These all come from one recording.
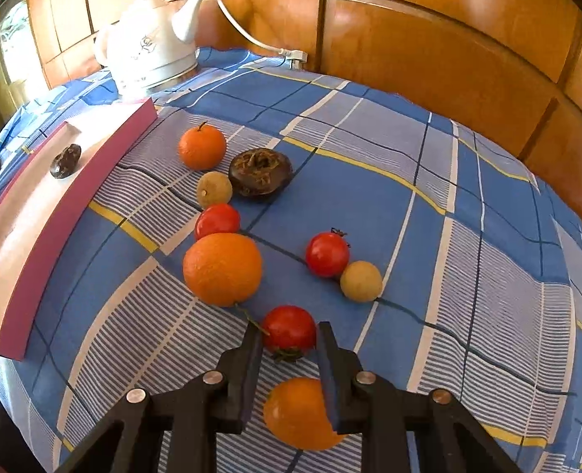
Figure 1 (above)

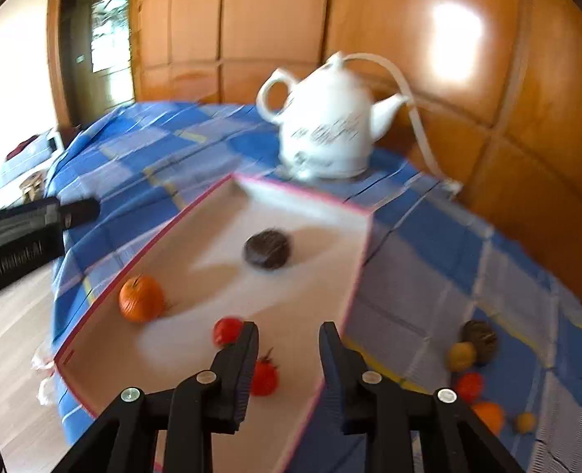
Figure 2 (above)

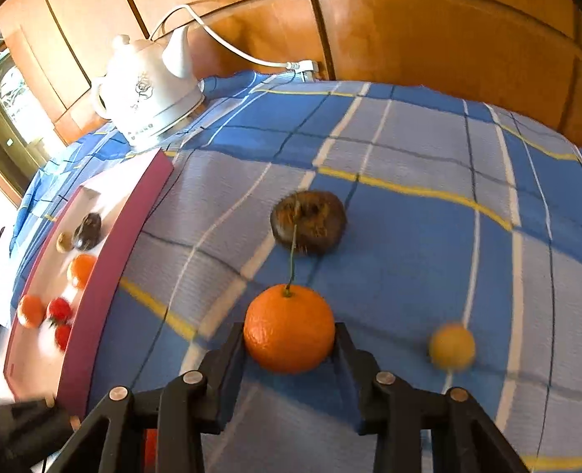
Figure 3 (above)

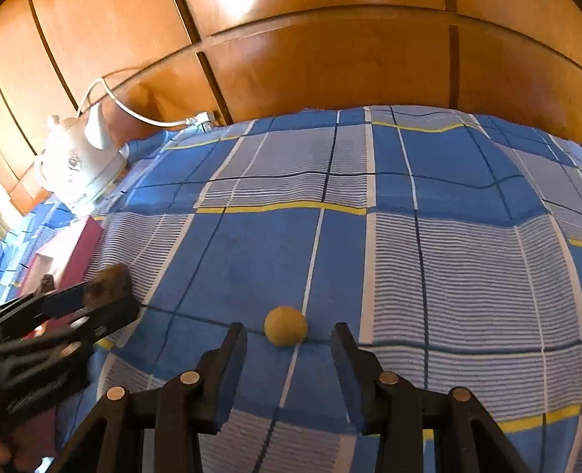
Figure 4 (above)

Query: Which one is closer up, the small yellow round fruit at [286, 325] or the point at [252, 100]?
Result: the small yellow round fruit at [286, 325]
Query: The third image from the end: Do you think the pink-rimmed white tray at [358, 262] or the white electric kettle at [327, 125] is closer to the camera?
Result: the pink-rimmed white tray
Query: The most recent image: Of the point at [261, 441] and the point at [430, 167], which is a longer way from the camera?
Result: the point at [430, 167]
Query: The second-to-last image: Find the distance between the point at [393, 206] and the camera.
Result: 6.6 inches
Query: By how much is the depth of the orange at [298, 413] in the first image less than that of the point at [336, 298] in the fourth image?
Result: 2.7 inches
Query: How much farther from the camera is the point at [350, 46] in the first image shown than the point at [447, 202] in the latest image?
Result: 5.4 inches
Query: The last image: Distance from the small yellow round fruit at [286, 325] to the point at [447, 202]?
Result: 6.5 inches
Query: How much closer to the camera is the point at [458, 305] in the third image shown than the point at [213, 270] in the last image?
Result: 3.0 inches
